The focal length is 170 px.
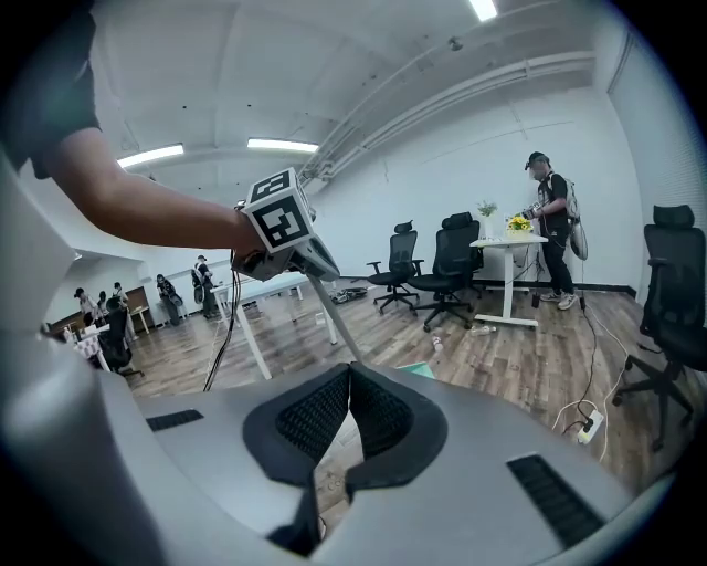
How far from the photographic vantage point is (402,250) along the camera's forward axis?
2209 mm

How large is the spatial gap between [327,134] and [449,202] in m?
2.875

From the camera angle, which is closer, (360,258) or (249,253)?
(249,253)

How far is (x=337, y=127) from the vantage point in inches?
84.44

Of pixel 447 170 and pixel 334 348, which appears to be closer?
pixel 334 348

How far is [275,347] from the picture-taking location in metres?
1.716

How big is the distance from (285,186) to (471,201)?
9.064 ft

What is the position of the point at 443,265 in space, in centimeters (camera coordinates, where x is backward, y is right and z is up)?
(-167.4, 99.1, 15.8)

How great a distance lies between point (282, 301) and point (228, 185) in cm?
349.5

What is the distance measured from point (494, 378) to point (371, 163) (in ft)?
12.791

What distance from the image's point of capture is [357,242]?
13.437 ft

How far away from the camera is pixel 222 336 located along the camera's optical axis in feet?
7.060

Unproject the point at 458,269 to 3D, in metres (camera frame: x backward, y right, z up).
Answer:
(-1.490, 1.060, 0.111)

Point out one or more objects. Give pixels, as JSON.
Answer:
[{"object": "handle shaft", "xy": [334, 315]}]

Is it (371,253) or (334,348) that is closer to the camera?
(334,348)

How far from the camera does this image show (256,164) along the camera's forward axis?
314.7 centimetres

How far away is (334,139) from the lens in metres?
2.868

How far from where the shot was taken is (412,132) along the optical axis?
2.243 m
